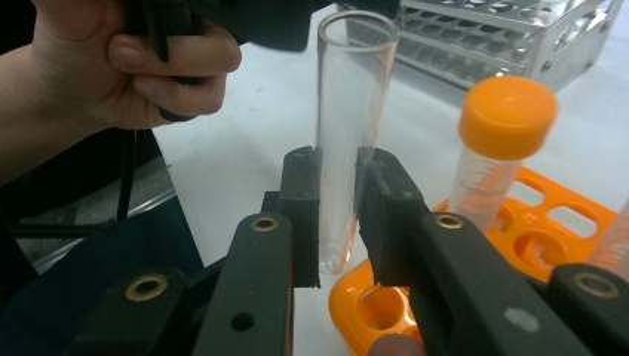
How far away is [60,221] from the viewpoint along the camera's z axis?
122.8 cm

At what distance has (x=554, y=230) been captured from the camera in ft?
0.45

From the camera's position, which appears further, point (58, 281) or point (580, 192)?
point (58, 281)

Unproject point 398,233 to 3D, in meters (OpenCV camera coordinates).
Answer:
(0.021, 0.014, 0.080)

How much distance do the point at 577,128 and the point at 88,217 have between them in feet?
4.78

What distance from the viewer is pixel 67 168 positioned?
115.8 centimetres

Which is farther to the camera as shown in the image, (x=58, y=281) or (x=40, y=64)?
(x=58, y=281)

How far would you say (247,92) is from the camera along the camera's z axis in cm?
38.3

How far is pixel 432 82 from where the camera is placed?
0.32 metres

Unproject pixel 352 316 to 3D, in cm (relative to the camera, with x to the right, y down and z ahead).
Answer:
(1.6, 5.7, 13.1)

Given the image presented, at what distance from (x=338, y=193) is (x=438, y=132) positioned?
206 mm

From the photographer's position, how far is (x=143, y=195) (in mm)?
1246

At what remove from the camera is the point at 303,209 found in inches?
3.09

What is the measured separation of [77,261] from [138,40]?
0.811ft

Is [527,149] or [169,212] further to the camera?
[169,212]

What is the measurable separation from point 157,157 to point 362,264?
141.9cm

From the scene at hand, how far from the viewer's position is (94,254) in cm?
30.6
